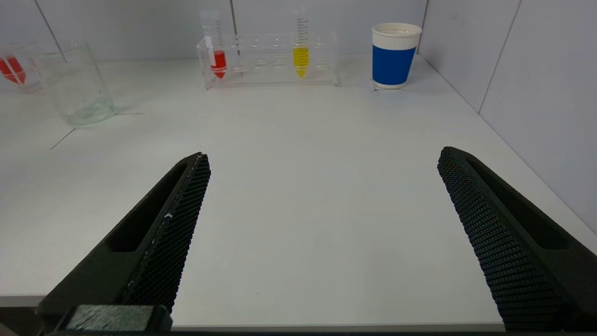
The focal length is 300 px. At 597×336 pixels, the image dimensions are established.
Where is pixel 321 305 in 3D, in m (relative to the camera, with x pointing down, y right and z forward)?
(0.098, 0.015, 0.223)

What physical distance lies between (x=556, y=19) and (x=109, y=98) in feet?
1.909

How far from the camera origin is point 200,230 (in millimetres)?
285

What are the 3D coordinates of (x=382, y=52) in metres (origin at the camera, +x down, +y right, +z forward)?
(-0.190, 0.130, 0.483)

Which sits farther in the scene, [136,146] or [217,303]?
[136,146]

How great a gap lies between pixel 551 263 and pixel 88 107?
53.8cm

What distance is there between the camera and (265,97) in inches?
19.95

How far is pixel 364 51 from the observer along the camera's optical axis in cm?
67.2

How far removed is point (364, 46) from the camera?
66.7cm

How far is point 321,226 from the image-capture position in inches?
11.20

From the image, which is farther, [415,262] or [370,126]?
[370,126]

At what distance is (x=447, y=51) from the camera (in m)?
0.538

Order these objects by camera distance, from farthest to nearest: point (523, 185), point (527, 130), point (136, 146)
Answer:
point (136, 146)
point (527, 130)
point (523, 185)

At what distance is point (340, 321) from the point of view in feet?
0.700

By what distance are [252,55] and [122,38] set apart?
0.943 feet

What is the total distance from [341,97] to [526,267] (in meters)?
0.452

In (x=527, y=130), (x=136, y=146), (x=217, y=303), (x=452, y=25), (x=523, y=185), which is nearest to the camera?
(x=217, y=303)

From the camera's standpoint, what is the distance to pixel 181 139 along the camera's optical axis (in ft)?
1.346

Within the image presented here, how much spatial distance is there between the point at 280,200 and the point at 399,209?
11.9 centimetres

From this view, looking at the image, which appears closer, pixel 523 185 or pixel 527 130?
pixel 523 185

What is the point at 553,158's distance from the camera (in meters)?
0.315

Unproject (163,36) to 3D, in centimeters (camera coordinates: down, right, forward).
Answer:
(-29.4, -29.7, 65.6)

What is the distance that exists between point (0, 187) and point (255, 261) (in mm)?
319
